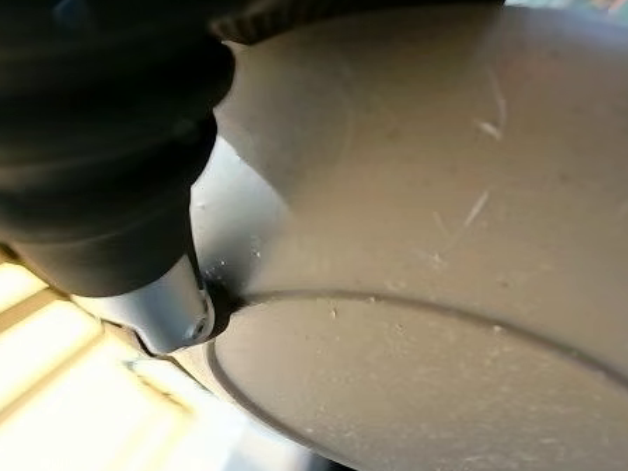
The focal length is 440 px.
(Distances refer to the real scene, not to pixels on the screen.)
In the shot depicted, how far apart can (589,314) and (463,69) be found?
55 millimetres

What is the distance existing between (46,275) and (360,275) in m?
0.07

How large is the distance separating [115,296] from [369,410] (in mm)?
104

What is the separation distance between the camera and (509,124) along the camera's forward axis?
8.2cm

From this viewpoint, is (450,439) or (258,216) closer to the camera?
(258,216)

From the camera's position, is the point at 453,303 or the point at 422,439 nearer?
the point at 453,303

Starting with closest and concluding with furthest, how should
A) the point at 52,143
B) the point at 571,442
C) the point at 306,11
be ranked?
the point at 52,143 < the point at 306,11 < the point at 571,442

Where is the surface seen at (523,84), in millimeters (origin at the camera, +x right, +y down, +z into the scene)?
(34, -24, 79)

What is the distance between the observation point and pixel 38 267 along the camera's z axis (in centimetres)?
7.5

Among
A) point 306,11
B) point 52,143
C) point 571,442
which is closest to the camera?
point 52,143

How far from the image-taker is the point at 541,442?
0.13 m

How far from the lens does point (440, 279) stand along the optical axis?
9.9 cm

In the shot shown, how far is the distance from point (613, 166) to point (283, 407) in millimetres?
135

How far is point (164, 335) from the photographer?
99mm

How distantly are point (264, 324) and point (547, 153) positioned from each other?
0.08 m

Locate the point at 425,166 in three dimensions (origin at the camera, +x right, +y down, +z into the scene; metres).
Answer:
(0.021, -0.013, 0.088)

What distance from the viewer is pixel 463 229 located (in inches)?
3.65

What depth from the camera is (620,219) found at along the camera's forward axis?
0.08m

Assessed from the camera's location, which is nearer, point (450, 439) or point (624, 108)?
point (624, 108)

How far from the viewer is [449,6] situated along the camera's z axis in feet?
0.26

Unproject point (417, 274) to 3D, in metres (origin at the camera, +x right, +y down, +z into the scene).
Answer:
(0.022, 0.009, 0.100)

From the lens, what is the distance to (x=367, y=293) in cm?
10.7

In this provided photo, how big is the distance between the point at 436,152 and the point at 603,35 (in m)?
0.03
